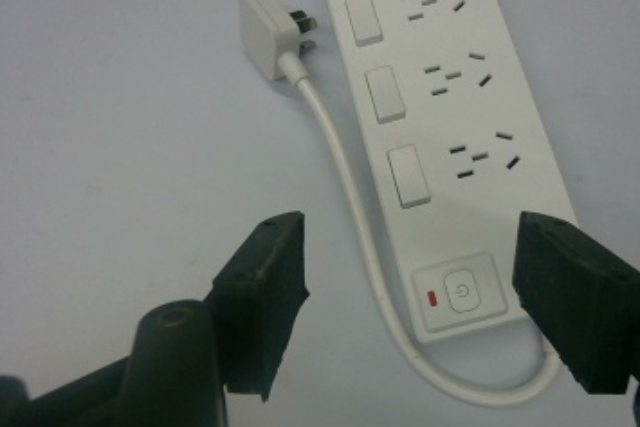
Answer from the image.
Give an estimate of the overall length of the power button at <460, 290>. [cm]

1.8 centimeters.

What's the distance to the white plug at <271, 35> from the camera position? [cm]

19.3 centimeters.

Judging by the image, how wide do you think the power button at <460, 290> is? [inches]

0.5 inches.

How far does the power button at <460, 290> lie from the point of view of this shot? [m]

0.174 meters.

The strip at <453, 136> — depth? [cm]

18.9 centimeters.

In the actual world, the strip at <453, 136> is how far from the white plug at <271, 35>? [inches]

4.0 inches.

